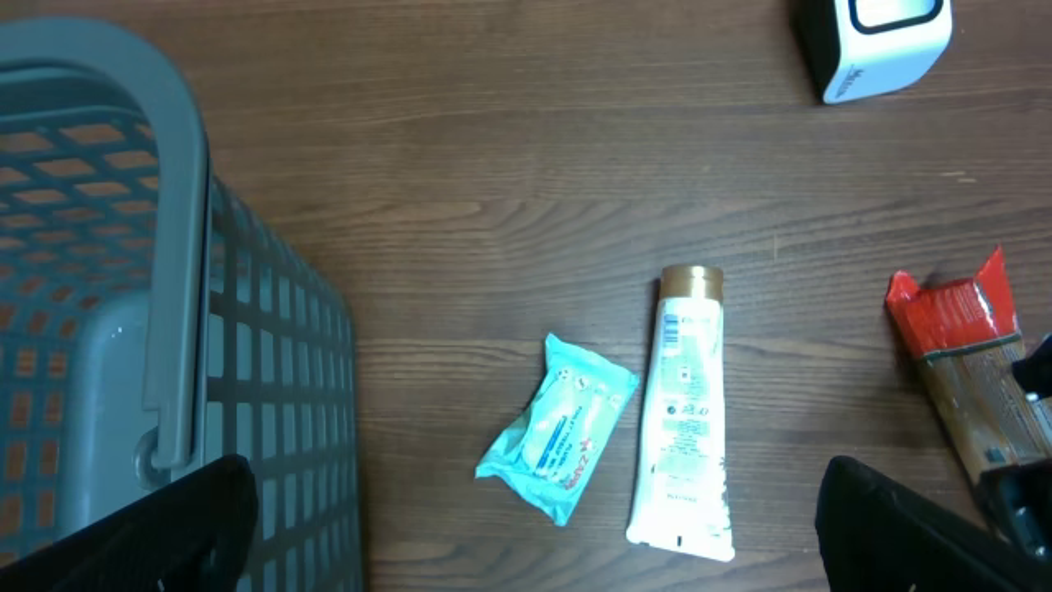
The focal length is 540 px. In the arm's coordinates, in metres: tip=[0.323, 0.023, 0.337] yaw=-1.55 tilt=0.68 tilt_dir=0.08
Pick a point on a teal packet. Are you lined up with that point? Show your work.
Teal packet: at (543, 454)
Where the gripper would land if it went straight down: (545, 436)
Error right in the picture ≈ -0.001 m
Error up in the picture ≈ -0.013 m
Picture right, in the arm's axes = (cos(yaw), sin(yaw)) = (cos(-1.55), sin(-1.55)) = (0.021, -1.000)
Picture up, in the arm's axes = (-sin(yaw), cos(yaw)) = (1.000, 0.021)
Move = error right × picture right + error up × picture up = -0.001 × (0.021, -1.000) + (-0.013) × (1.000, 0.021) = (-0.013, 0.001) m
New position = tip + move = (0.323, 0.023) + (-0.013, 0.001) = (0.310, 0.024) m
Length of the move = √((-0.013)² + 0.001²) = 0.013 m
Lined up (within 0.02 m)? 0.013 < 0.02, so yes
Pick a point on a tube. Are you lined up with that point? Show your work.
Tube: at (681, 512)
Where the gripper would land if it went straight down: (545, 436)
Error right in the picture ≈ 0.099 m
Error up in the picture ≈ -0.052 m
Picture right, in the arm's axes = (cos(yaw), sin(yaw)) = (cos(-1.55), sin(-1.55)) = (0.021, -1.000)
Picture up, in the arm's axes = (-sin(yaw), cos(yaw)) = (1.000, 0.021)
Move = error right × picture right + error up × picture up = 0.099 × (0.021, -1.000) + (-0.052) × (1.000, 0.021) = (-0.050, -0.100) m
New position = tip + move = (0.323, 0.023) + (-0.050, -0.100) = (0.273, -0.077) m
Length of the move = √((-0.050)² + (-0.100)²) = 0.112 m
Lined up (within 0.02 m)? 0.112 ≥ 0.02, so no
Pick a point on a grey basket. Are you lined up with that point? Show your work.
Grey basket: at (176, 337)
Where the gripper would land if it went straight down: (545, 436)
Error right in the picture ≈ -0.116 m
Error up in the picture ≈ 0.035 m
Picture right, in the arm's axes = (cos(yaw), sin(yaw)) = (cos(-1.55), sin(-1.55)) = (0.021, -1.000)
Picture up, in the arm's axes = (-sin(yaw), cos(yaw)) = (1.000, 0.021)
Move = error right × picture right + error up × picture up = -0.116 × (0.021, -1.000) + 0.035 × (1.000, 0.021) = (0.033, 0.117) m
New position = tip + move = (0.323, 0.023) + (0.033, 0.117) = (0.356, 0.140) m
Length of the move = √(0.033² + 0.117²) = 0.122 m
Lined up (within 0.02 m)? 0.122 ≥ 0.02, so no
